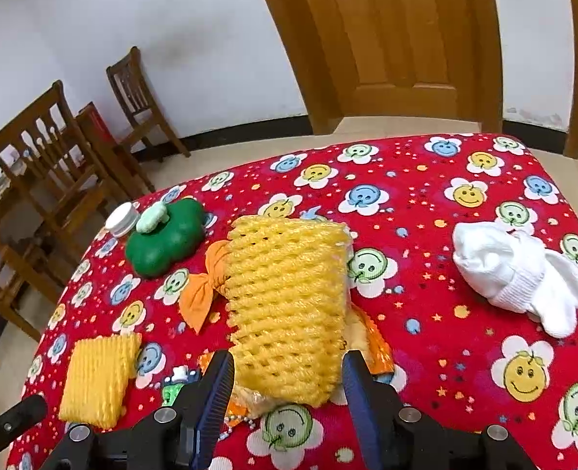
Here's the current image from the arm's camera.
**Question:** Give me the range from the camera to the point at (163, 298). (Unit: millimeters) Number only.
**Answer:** 237

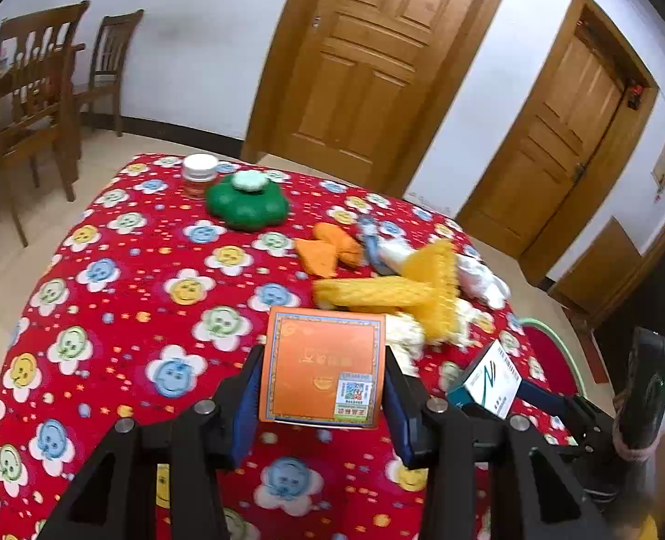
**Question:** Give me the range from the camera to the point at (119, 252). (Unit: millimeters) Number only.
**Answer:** 205

